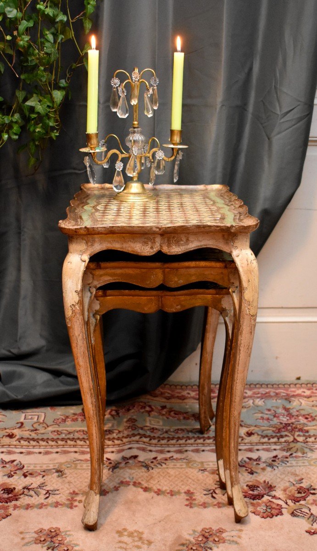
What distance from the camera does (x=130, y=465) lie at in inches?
61.5

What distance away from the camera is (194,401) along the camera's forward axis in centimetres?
193

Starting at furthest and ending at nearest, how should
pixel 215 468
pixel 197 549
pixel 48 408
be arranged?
pixel 48 408 > pixel 215 468 > pixel 197 549

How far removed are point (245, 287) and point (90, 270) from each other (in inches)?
13.5

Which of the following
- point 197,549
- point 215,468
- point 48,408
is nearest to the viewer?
point 197,549

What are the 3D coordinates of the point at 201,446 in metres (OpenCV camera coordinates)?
(0.13, 0.50, 1.67)

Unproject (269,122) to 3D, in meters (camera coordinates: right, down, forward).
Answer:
(0.35, -0.48, 1.77)

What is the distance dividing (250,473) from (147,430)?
1.14ft

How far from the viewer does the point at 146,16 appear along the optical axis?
1637 millimetres

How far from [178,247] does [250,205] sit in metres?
0.68

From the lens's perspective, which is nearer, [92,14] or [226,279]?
[226,279]

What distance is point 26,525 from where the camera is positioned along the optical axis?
1.31 m

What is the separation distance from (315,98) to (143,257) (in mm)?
909

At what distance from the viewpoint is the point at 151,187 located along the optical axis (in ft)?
5.32

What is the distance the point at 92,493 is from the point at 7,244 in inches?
34.5

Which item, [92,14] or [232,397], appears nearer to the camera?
[232,397]

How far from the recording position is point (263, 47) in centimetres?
172

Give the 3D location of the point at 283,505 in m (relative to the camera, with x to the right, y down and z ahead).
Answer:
(0.31, 0.57, 1.40)

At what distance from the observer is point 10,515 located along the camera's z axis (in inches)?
52.8

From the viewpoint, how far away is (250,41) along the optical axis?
1718 millimetres

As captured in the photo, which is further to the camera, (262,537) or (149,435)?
(149,435)

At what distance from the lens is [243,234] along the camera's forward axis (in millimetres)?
1214

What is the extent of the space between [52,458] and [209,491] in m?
0.45
